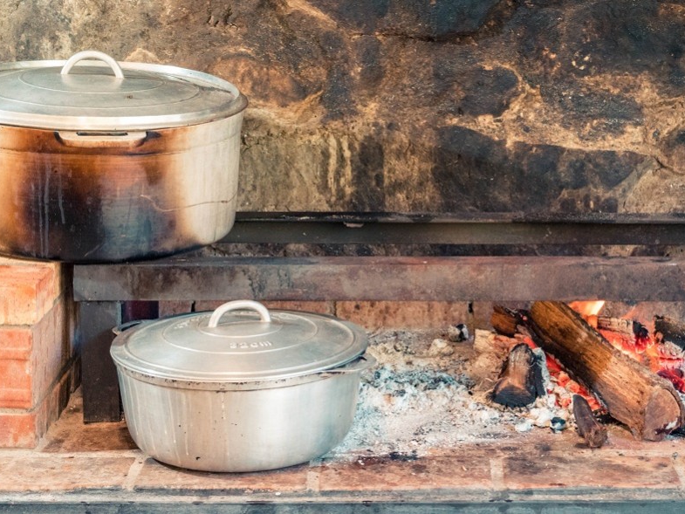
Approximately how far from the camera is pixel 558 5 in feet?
11.7

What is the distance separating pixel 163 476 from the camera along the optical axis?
2.77m

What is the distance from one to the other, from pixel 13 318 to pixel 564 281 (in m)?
1.42

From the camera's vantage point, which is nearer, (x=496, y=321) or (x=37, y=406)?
(x=37, y=406)

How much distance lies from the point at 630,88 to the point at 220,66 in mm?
1326

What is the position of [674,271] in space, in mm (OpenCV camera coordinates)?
(888, 40, 2985)

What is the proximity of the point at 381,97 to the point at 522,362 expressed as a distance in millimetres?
1030

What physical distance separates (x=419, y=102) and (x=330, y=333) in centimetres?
111

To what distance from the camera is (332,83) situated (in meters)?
3.67

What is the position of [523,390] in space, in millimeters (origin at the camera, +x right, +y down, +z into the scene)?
(507, 375, 3157)

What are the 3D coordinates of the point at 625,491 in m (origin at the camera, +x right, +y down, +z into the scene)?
(0.67, 0.56, 2.65)

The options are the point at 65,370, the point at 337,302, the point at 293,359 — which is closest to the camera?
the point at 293,359

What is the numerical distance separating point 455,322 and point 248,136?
956 millimetres

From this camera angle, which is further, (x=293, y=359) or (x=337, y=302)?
(x=337, y=302)

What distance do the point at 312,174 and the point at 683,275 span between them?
52.5 inches

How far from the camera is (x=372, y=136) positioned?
374 centimetres

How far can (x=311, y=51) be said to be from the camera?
3638 mm

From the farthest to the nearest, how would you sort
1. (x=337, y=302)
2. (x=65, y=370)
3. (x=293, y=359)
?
(x=337, y=302) → (x=65, y=370) → (x=293, y=359)

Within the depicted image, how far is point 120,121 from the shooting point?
9.01ft

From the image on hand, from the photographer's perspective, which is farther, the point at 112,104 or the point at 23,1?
the point at 23,1

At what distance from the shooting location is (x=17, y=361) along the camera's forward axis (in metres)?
2.90

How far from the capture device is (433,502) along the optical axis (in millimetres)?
2627

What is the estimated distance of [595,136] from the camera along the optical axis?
146 inches
